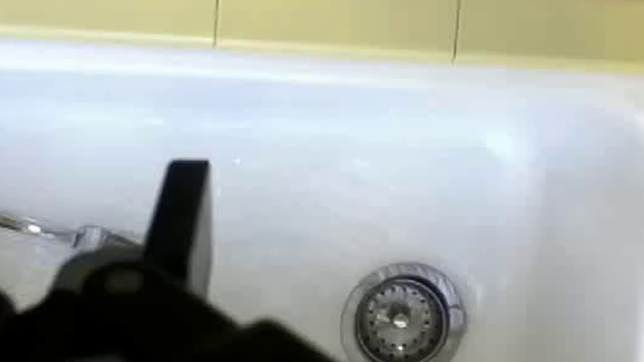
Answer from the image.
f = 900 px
Operator: Where along the depth axis is the white sink at x=555, y=195, counting from the camera? A rough figure will do. It may not be in the frame, in which case answer "none".
Robot: 782 millimetres.
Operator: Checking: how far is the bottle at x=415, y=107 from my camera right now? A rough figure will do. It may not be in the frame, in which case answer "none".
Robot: none
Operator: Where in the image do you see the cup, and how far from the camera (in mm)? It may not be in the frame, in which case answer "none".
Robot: none
